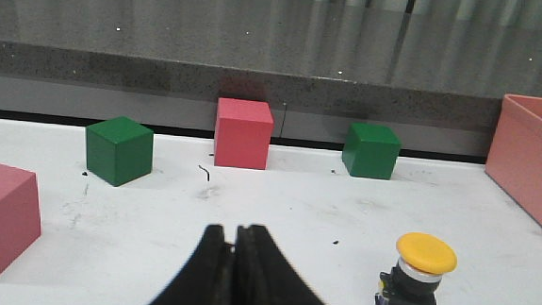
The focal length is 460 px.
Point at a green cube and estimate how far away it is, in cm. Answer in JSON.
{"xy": [118, 143], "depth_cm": 44.0}
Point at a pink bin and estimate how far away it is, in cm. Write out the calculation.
Location: (514, 164)
Endpoints: (513, 94), (513, 198)
Apparent size = 198 − 94 = 104 px
Physical size ≈ 12.8 cm
Distance from the camera = focal length × physical size / apparent size = 460 × 12.8 / 104 = 56.6 cm
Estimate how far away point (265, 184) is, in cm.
50.2
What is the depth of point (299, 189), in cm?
50.2
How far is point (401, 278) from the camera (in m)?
0.322
